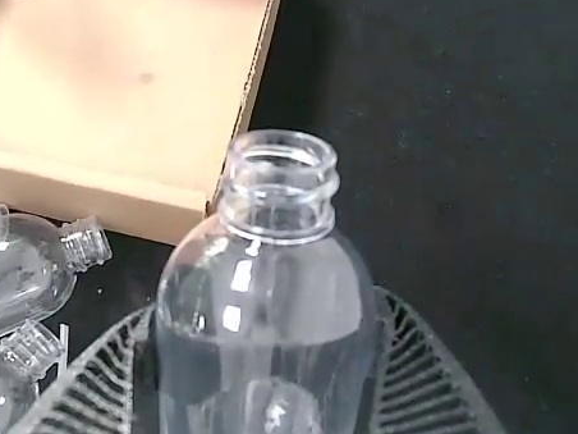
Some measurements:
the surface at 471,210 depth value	0.25 m
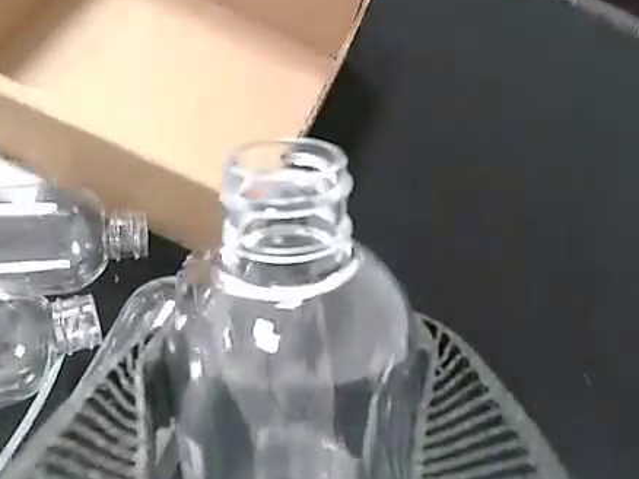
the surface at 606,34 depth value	0.40 m
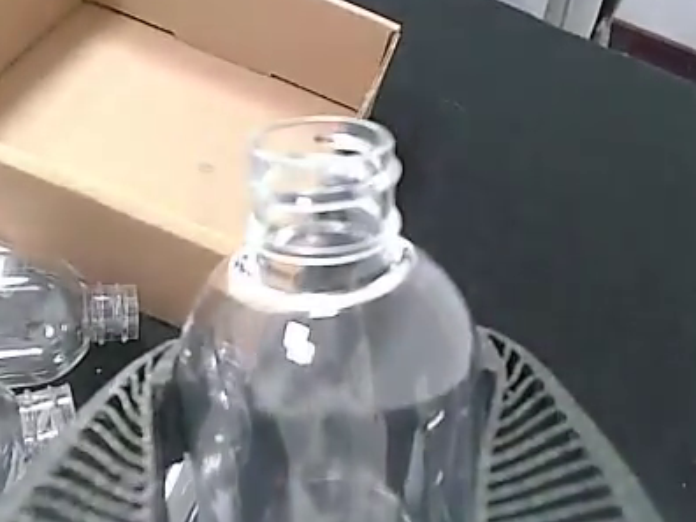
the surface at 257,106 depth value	0.35 m
